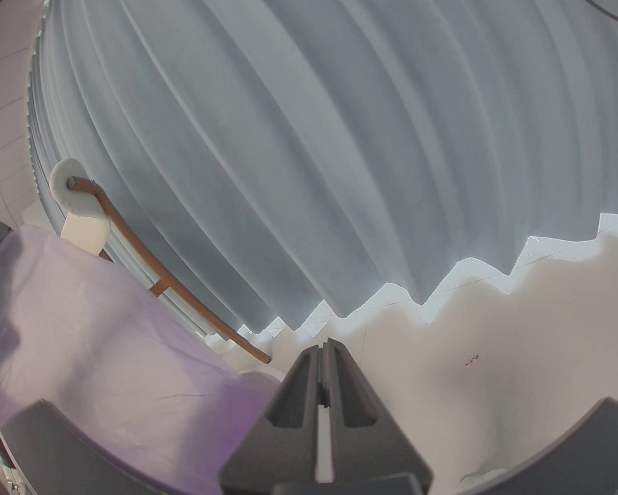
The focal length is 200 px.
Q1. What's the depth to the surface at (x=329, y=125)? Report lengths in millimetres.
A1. 288 mm

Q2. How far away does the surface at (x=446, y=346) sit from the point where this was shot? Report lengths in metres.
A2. 0.310 m

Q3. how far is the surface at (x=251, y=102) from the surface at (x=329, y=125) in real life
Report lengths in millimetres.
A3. 175 mm

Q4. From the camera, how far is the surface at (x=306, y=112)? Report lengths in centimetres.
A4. 30.7 cm

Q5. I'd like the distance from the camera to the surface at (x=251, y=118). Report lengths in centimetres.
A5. 34.5 cm

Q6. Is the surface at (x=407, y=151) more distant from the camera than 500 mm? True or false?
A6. False

